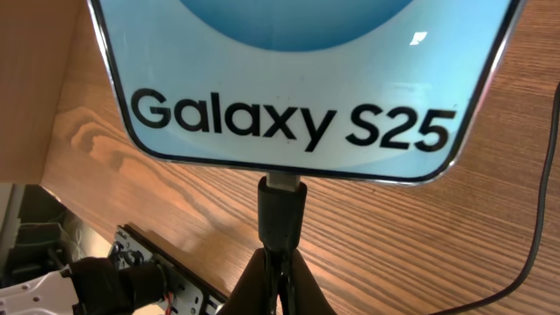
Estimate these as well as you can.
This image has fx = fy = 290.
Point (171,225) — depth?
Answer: around 0.477 m
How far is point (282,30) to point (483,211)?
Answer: around 0.308 m
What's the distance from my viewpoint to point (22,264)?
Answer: around 2.061 m
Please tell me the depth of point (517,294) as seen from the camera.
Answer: around 0.256 m
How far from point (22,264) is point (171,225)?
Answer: around 2.423 m
